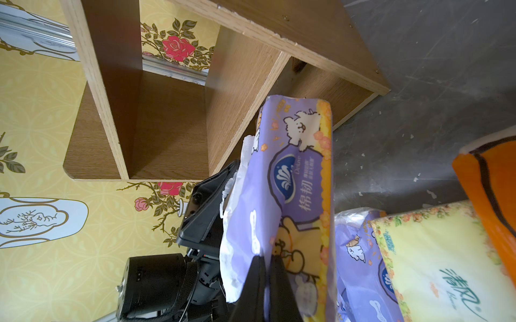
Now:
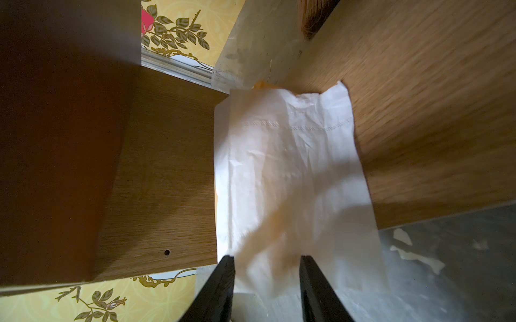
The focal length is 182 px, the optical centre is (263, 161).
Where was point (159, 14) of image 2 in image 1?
[200, 43]
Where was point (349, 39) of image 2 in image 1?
[308, 80]
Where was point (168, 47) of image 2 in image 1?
[202, 63]
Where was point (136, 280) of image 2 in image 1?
hidden
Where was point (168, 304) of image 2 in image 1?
hidden
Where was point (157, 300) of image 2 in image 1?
hidden
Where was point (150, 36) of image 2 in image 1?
[191, 57]
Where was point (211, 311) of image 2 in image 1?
on the gripper
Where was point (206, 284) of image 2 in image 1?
on the gripper
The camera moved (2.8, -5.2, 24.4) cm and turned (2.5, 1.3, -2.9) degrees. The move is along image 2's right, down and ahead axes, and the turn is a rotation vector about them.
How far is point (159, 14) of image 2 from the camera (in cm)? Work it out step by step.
Match in image 1: (200, 43)
Lens distortion: small, but non-square pixels can throw off triangulation
Depth by eye ~ 45.7 cm
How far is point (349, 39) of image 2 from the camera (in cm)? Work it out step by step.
Match in image 1: (308, 80)
Lens distortion: small, but non-square pixels can throw off triangulation
Depth by eye ~ 12.6 cm
